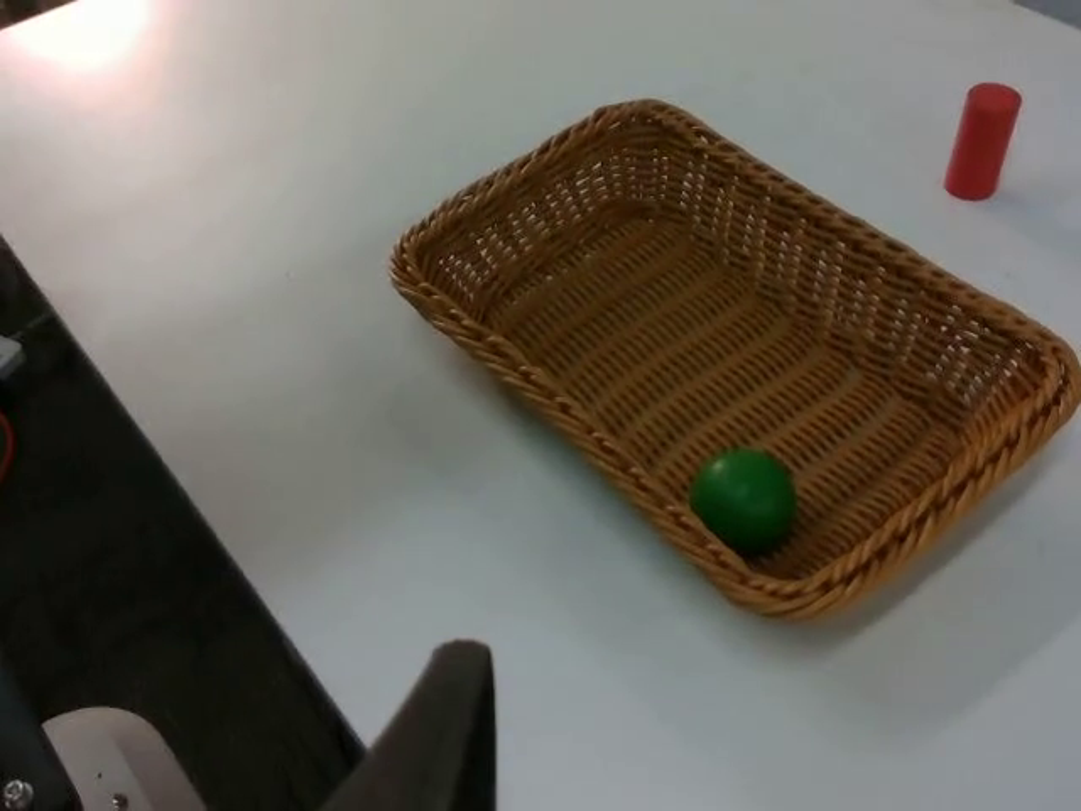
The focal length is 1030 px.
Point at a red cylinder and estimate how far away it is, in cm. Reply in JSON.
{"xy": [992, 105], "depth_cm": 57.3}
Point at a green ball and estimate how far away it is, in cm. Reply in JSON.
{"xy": [740, 490], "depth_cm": 44.2}
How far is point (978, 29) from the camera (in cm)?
74.6
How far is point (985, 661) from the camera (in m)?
0.42
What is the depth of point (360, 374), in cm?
55.4
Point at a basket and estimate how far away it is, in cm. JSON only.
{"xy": [681, 304], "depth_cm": 56.3}
